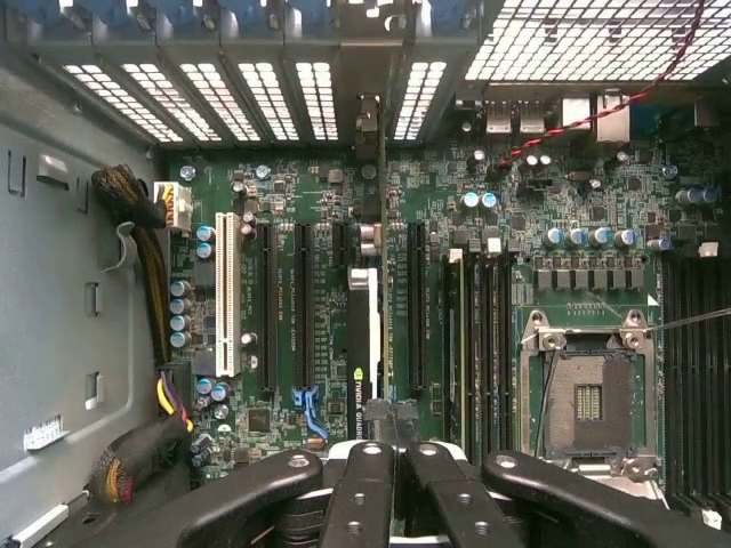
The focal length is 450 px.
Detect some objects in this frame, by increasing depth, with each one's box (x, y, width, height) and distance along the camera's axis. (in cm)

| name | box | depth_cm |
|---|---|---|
| black cable bundle | [89, 413, 101, 90] | 17.8 |
| black cable bundle | [91, 166, 79, 198] | 18.1 |
| green motherboard | [169, 140, 553, 340] | 24.7 |

